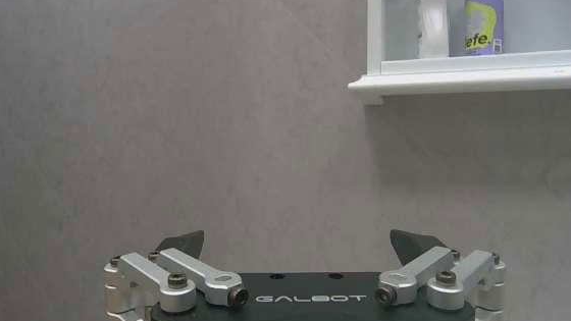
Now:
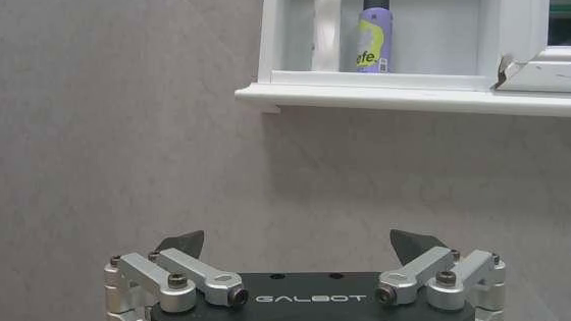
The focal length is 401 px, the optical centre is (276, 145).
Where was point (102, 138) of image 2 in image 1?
[206, 140]
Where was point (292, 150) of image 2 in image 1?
[398, 140]
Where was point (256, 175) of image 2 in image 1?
[362, 168]
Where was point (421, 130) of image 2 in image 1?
[539, 112]
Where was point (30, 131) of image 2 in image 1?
[138, 139]
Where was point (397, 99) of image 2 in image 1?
[521, 79]
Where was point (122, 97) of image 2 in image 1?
[223, 100]
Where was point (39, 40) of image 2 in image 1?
[141, 53]
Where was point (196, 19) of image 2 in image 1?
[290, 19]
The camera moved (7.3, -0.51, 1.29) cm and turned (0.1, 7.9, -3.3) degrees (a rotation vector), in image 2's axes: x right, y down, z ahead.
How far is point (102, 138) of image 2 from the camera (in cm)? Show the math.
Same point in image 1: (206, 140)
Lens distortion: small
With the camera's turn undone = (206, 140) rotated by (-0.1, -7.9, 3.3) degrees = (148, 135)
Shift in x = 148 - 102 = 46 px
Pixels from centre = 148 - 276 = -128 px
Depth = (focal length * move right - pixels from centre * move ahead) / shift = (401 * 7.3 - (-128) * 1.29) / 46 = (2927.3 - (-165.12)) / 46 = 3092.42 / 46 = 67.2 cm
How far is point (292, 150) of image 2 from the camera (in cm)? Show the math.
Same point in image 1: (398, 140)
Lens distortion: small
With the camera's turn undone = (398, 140) rotated by (-0.1, -7.9, 3.3) degrees = (340, 146)
Shift in x = 340 - 292 = 48 px
Pixels from centre = 340 - 276 = 64 px
Depth = (focal length * move right - pixels from centre * move ahead) / shift = (401 * 7.3 - 64 * 1.29) / 48 = (2927.3 - 82.56) / 48 = 2844.74 / 48 = 59.3 cm
